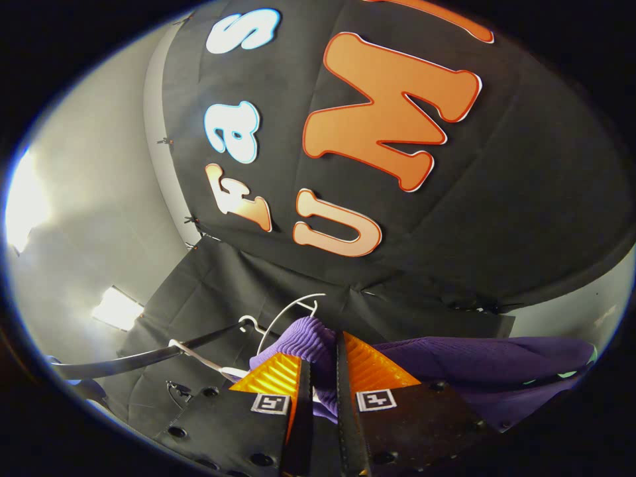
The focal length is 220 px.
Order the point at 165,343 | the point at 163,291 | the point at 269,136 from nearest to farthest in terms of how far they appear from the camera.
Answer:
the point at 269,136 → the point at 165,343 → the point at 163,291

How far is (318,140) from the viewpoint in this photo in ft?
1.570

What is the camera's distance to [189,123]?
1.925 feet

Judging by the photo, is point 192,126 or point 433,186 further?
point 192,126

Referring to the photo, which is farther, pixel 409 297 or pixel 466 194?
pixel 409 297

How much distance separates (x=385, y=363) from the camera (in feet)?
0.316

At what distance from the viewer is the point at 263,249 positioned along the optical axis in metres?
1.055

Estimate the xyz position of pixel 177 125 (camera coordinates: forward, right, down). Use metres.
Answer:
(0.612, -0.575, -0.533)

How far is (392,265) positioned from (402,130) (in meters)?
0.558

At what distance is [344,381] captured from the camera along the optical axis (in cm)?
8.1

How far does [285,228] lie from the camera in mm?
816

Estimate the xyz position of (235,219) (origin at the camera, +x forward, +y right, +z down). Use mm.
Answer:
(924, -380, -100)

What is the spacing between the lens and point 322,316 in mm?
1021

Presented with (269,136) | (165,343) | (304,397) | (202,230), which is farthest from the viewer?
(202,230)

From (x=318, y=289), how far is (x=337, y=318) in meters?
0.208

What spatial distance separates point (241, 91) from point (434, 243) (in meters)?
0.769

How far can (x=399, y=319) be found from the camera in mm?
963

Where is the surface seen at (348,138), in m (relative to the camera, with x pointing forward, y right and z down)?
(0.443, 0.072, -0.267)

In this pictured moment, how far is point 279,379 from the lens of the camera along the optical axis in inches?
3.42

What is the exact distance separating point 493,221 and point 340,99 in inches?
20.60

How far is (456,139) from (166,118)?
1.047 metres

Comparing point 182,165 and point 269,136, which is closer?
point 269,136

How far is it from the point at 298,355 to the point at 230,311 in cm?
97.8
